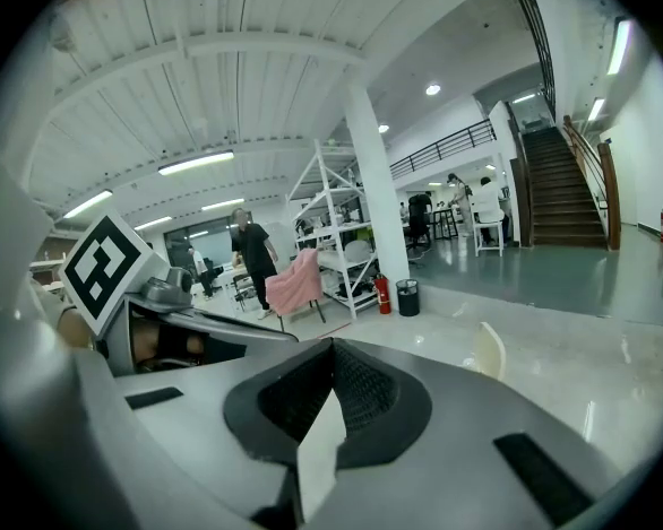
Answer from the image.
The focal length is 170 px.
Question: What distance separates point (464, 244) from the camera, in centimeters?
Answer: The depth of point (464, 244) is 262.4 cm.

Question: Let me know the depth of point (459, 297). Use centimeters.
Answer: Point (459, 297) sits 124.0 cm from the camera.

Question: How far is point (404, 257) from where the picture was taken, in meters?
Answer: Seen from the camera, point (404, 257) lies at a depth of 1.760 m.

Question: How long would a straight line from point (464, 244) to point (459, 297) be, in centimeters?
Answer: The distance of point (464, 244) from point (459, 297) is about 202.3 cm.

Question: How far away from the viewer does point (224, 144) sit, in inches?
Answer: Seen from the camera, point (224, 144) lies at a depth of 84.3 in.

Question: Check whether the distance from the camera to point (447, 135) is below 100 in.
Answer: no

